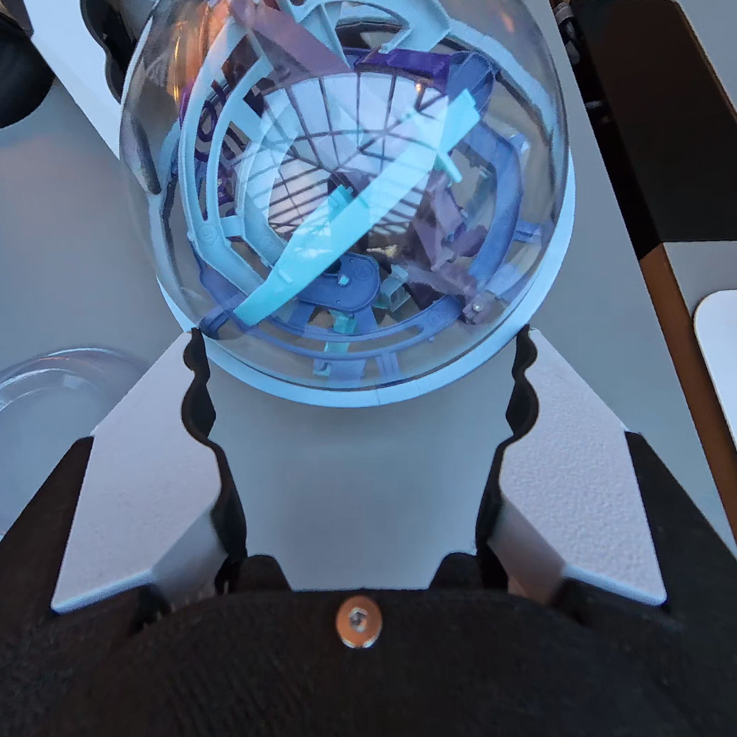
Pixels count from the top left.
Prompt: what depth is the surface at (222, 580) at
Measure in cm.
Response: Approximately 17.5 centimeters.

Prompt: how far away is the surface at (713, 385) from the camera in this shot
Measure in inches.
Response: It's roughly 8.7 inches from the lens.

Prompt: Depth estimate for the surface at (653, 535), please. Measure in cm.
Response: About 6.6 centimeters from the camera.

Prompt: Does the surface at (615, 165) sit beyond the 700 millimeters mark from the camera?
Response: Nope.

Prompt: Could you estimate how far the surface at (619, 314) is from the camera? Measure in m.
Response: Roughly 0.232 meters.

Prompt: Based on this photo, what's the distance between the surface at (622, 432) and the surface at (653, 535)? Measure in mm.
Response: Straight line: 25 millimeters.

